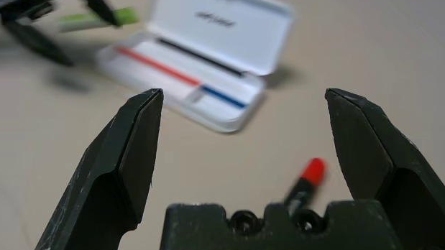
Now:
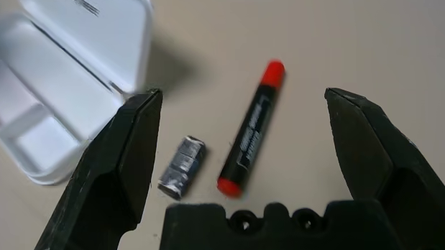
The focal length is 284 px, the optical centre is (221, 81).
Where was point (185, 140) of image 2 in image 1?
hidden
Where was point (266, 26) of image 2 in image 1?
[314, 117]
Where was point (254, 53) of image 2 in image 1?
[298, 140]
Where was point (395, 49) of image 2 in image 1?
out of view
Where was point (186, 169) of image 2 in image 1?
hidden
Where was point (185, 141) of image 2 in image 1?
hidden
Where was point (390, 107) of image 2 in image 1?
hidden
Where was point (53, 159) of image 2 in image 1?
hidden
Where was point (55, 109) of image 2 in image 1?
hidden
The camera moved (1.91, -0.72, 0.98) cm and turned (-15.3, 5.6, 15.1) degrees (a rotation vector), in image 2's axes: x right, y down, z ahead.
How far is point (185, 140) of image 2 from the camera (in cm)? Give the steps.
In image 1: hidden, so can't triangulate
Estimated depth ≈ 22.0 cm
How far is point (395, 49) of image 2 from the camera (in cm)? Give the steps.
In image 1: out of view, so can't triangulate
Estimated depth ≈ 27.8 cm
